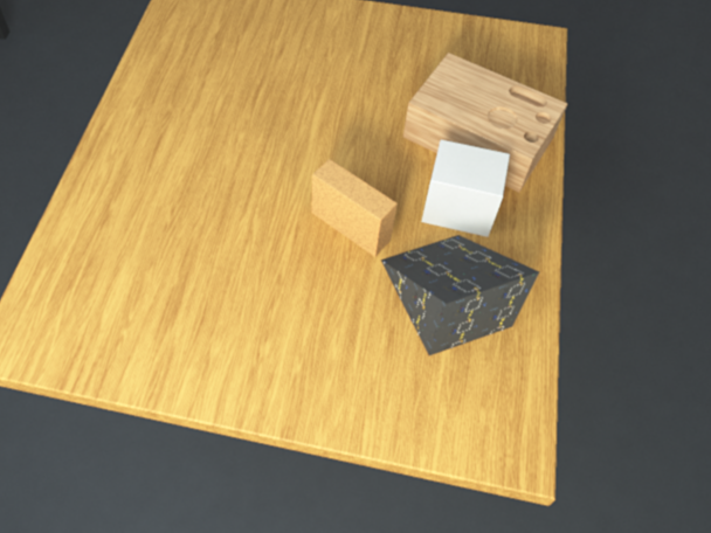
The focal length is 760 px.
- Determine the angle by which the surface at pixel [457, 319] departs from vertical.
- approx. 0 deg
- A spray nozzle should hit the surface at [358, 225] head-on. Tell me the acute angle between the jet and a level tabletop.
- approx. 0 deg
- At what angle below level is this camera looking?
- approx. 59 deg
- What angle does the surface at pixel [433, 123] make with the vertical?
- approx. 0 deg
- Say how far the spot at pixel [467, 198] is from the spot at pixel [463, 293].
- approx. 19 cm
